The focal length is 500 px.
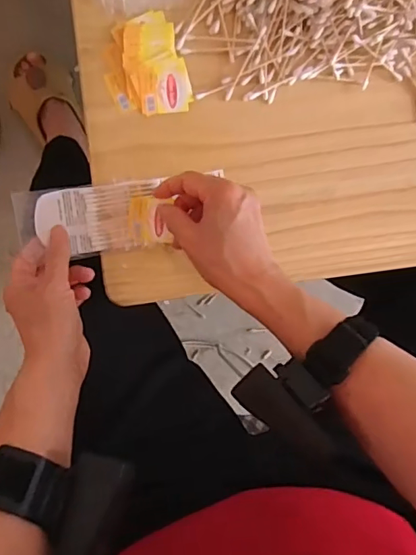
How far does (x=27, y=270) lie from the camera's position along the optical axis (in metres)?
0.413

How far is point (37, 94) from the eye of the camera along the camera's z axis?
80.6 cm

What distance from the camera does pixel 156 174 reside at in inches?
17.55

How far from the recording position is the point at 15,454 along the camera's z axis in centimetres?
31.1

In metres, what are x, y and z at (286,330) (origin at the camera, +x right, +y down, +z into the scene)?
(0.052, 0.035, 0.339)

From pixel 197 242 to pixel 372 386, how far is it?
15.5cm

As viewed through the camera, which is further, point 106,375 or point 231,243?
point 106,375

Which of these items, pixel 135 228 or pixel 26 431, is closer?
pixel 26 431

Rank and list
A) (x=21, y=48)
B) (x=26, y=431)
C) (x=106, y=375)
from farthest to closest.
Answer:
1. (x=21, y=48)
2. (x=106, y=375)
3. (x=26, y=431)

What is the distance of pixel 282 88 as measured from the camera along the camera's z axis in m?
0.457

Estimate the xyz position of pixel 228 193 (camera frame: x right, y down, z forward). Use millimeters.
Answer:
(15, -63, 366)

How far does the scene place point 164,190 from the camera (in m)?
0.413

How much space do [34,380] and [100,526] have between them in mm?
103

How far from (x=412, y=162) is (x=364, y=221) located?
0.075m

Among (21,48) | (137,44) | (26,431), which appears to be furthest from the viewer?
(21,48)

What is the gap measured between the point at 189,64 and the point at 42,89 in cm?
47.6

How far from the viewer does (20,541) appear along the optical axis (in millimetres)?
294

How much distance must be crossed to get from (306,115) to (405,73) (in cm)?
10.5

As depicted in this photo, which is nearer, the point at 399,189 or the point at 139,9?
the point at 139,9

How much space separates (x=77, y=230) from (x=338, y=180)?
247 mm

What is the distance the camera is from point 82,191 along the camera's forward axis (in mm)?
427

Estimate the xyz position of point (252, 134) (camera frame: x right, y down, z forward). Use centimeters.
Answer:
(4.0, -13.3, 45.7)

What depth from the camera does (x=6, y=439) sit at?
1.044 ft
